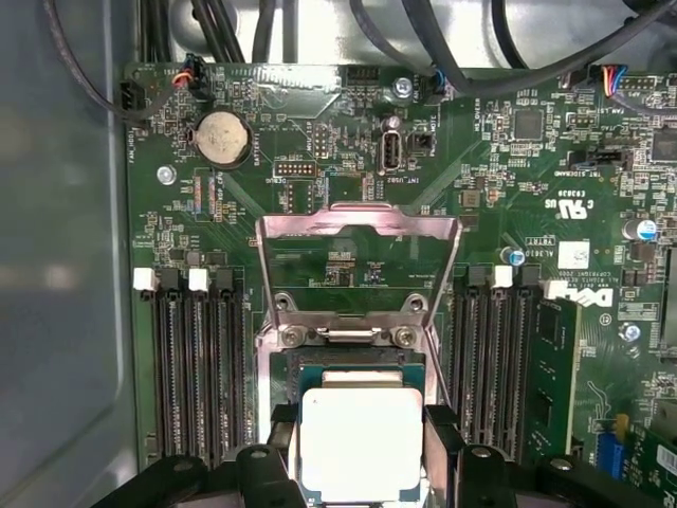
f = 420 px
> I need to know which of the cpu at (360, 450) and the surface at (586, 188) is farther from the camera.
surface at (586, 188)
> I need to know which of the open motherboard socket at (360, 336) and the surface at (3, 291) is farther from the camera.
open motherboard socket at (360, 336)
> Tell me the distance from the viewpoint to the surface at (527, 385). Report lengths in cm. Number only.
17.8
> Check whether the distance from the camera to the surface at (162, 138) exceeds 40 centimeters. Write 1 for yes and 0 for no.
0
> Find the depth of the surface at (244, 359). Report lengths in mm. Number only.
177
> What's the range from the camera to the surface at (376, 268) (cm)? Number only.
17.6
